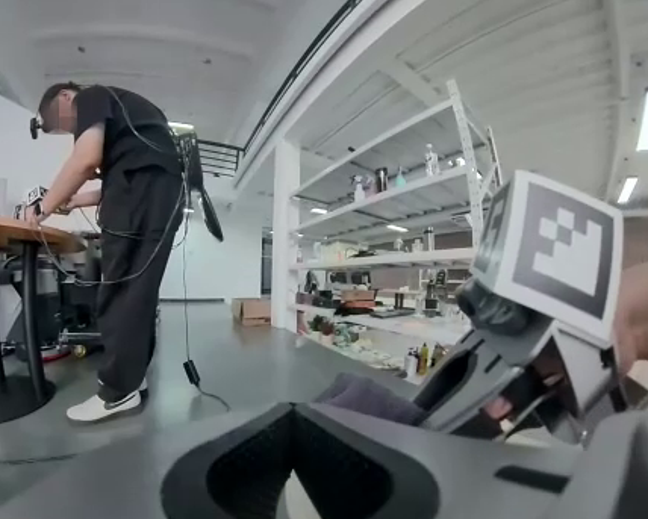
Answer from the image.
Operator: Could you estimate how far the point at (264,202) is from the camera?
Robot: ~17.1 feet
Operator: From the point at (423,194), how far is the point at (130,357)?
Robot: ~5.8 feet
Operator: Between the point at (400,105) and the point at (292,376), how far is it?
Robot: ~9.7 feet
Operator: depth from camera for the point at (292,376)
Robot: ~4.1 feet
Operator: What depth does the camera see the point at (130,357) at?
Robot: ~2.0 feet
